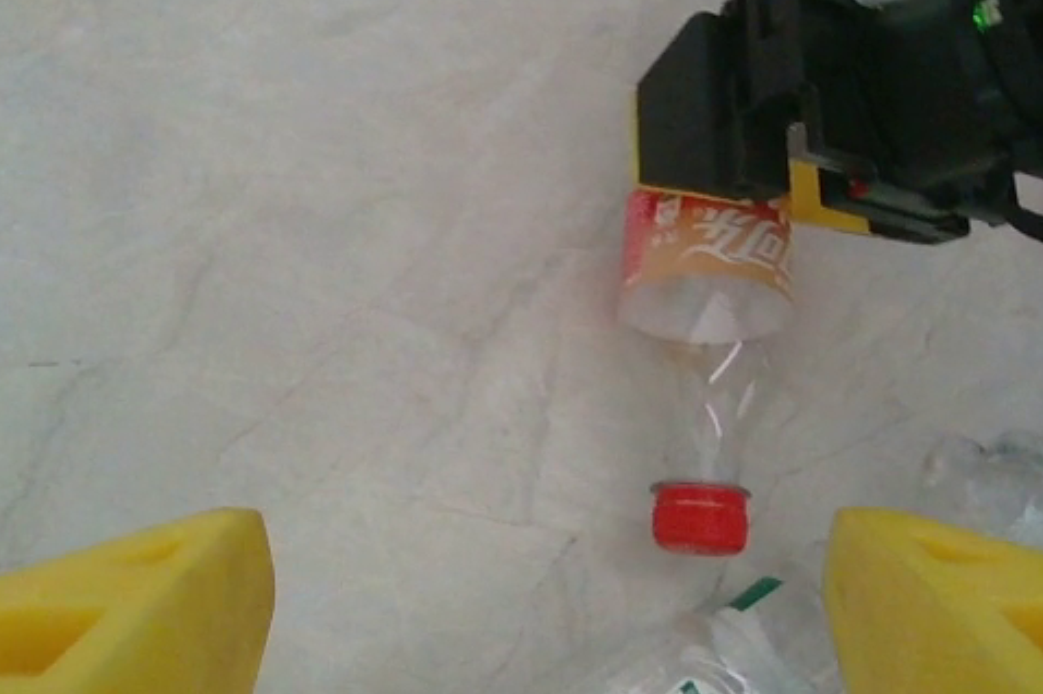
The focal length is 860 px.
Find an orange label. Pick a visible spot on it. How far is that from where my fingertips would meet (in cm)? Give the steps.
Where the fingertips would meet: at (549, 554), depth ≈ 9.3 cm
Orange label: at (708, 260), depth ≈ 29.2 cm
Forward = object depth - fingertip depth = 29.2 - 9.3 = 19.9 cm
Right of the fingertips ≈ 5.6 cm
Down from the fingertips ≈ -2.5 cm
Total distance = sqrt(forward^2 + right^2 + down^2) = sqrt(19.9^2 + 5.6^2 + (-2.5)^2) = 20.8 cm
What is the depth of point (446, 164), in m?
0.368
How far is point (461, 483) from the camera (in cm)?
30.7
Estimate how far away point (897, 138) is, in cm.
23.9
